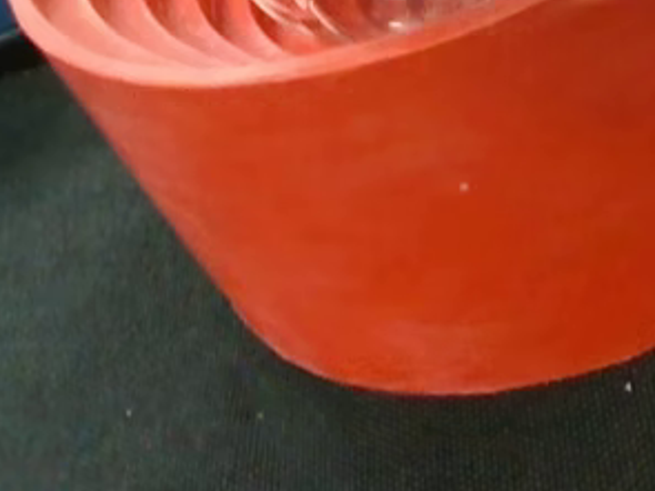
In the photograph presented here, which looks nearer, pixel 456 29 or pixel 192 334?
pixel 456 29

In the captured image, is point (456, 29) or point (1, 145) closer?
point (456, 29)

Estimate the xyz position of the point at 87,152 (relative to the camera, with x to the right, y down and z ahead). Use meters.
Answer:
(-0.036, -0.014, 0.205)

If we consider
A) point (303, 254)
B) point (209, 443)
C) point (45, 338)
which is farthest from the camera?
point (45, 338)

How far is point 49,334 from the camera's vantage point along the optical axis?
0.182m

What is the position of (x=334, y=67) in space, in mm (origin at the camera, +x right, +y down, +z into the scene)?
(1, -15, 115)

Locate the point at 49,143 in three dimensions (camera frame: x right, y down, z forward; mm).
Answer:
(-43, -16, 210)

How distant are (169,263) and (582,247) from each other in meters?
0.068

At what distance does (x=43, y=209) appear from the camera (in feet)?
0.657

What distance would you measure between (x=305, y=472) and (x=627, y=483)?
36mm

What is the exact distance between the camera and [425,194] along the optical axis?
0.126 meters

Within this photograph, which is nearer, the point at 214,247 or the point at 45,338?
the point at 214,247

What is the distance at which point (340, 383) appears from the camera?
0.519 ft

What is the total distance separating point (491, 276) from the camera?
0.134 m

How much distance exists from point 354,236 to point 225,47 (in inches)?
1.21

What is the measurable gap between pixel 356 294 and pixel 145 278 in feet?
0.166

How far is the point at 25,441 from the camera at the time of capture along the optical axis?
172 mm

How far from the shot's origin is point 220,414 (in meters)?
0.162

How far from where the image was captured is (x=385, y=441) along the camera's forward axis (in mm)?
151

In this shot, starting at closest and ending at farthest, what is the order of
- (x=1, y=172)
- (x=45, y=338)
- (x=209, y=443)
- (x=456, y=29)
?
(x=456, y=29) → (x=209, y=443) → (x=45, y=338) → (x=1, y=172)

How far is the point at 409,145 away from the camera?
0.121 meters

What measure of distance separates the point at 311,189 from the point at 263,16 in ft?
0.123

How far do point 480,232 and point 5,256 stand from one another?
0.090 meters
